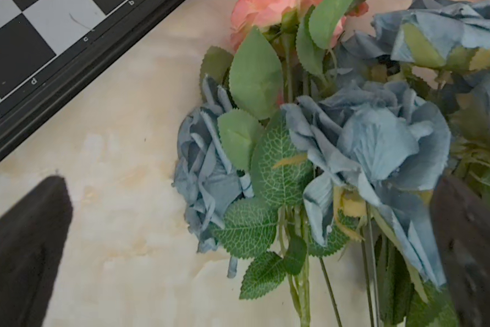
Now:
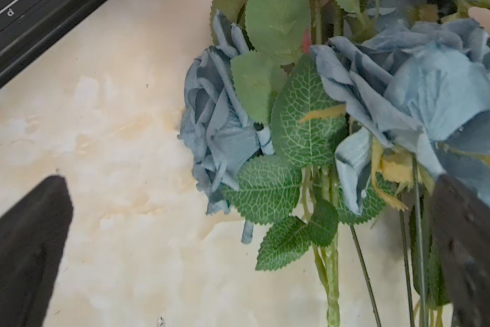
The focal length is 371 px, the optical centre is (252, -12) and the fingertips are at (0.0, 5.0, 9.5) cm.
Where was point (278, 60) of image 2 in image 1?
[256, 115]
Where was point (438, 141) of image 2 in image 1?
[381, 180]
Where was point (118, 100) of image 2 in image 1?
[120, 153]
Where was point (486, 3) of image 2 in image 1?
[422, 64]
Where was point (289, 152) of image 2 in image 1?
[266, 194]
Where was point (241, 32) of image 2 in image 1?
[226, 93]
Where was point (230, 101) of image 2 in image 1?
[217, 151]
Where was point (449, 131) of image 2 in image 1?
[387, 172]
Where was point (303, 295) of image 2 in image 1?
[281, 324]
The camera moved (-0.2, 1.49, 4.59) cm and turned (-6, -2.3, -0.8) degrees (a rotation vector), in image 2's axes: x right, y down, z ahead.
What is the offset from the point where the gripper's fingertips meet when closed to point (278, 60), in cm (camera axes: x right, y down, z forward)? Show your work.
Same point in image 1: (256, 115)
Lens distortion: small, but non-square pixels can throw off triangulation
Estimated depth: about 18.7 cm
Right of the camera: about 1.3 cm
Down from the camera: about 3.4 cm
Offset = (right, down, depth) - fingertips = (1.3, 3.4, 18.7) - (0.0, 5.0, 9.5) = (1.3, -1.6, 9.2) cm
Between the fingers? no
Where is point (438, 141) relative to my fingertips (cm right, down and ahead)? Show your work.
Same point in image 1: (381, 180)
Lens distortion: small
With the camera's turn undone = (381, 180) rotated by (6, 2.3, 0.8) degrees = (389, 137)
Shift in x = 389 - 438 = -49 px
Pixels from centre = 389 - 252 = 137 px
Depth = (focal length * move right - pixels from centre * move ahead) / shift = (371 * (-0.2) - 137 * 4.59) / (-49) = (-74.2 - 628.83) / (-49) = -703.03 / (-49) = 14.3 cm
Right of the camera: about 7.2 cm
Down from the camera: about 5.5 cm
Offset = (right, down, depth) - fingertips = (7.2, 5.5, 14.3) - (0.0, 5.0, 9.5) = (7.2, 0.5, 4.8) cm
Between the fingers? no
